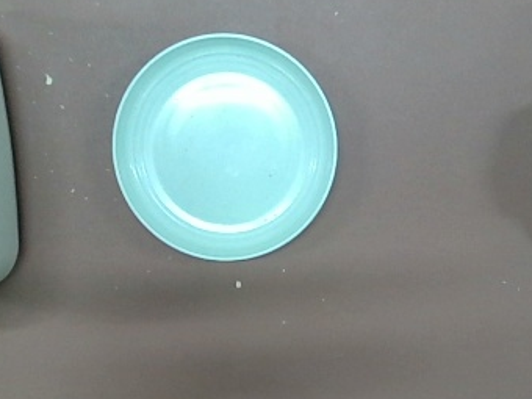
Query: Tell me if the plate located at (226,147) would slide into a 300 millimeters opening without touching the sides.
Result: Yes.
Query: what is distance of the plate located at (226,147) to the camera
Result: Approximately 0.552 meters.
